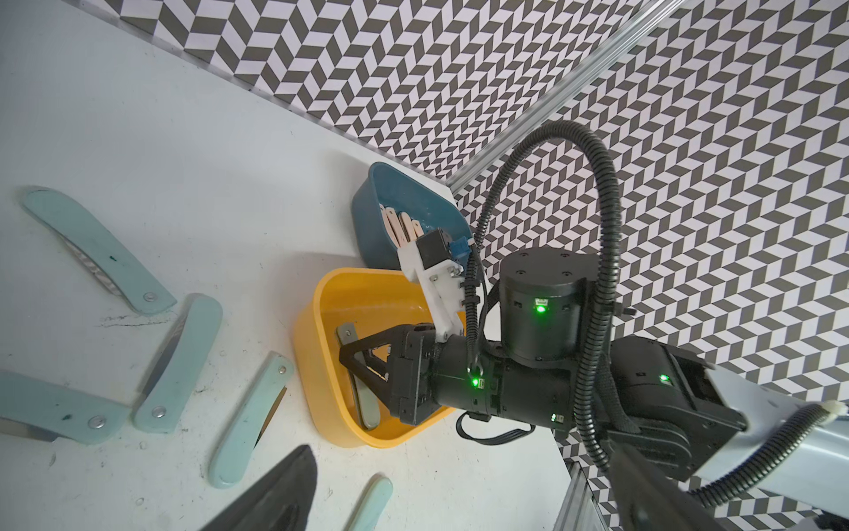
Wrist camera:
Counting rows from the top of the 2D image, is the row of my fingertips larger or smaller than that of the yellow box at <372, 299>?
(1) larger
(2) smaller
1

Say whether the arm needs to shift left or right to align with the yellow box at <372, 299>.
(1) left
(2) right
1

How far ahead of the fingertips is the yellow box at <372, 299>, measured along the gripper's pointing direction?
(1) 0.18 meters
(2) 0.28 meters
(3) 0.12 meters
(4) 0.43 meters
2

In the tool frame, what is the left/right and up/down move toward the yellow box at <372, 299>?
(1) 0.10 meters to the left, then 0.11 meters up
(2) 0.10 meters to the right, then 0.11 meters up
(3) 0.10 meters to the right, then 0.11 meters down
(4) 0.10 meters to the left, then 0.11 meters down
4

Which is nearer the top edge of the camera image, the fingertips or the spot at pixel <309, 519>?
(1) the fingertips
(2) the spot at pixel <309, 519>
1

